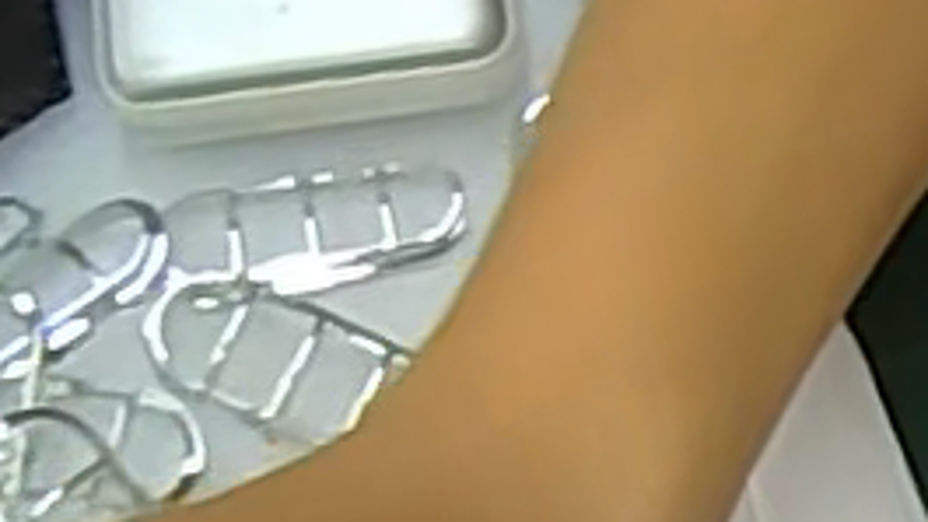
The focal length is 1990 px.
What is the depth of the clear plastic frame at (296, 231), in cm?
33.6
